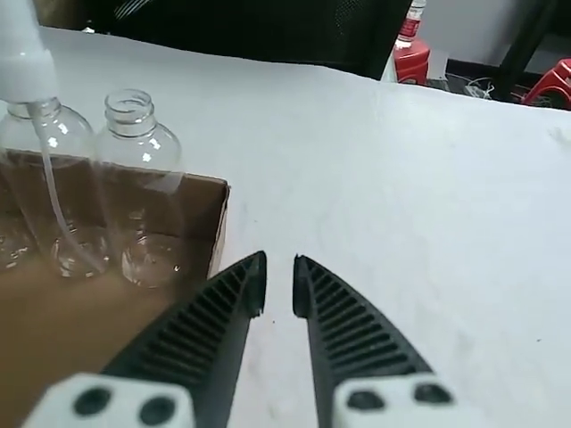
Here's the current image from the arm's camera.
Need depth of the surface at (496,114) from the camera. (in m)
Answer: 0.491
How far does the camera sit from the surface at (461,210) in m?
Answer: 0.347
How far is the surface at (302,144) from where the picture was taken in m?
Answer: 0.388
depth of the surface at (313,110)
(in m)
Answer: 0.439
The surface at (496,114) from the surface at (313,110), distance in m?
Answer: 0.231
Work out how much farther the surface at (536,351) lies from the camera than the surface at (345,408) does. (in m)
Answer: 0.185
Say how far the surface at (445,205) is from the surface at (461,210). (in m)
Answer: 0.014
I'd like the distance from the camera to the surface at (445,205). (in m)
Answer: 0.349
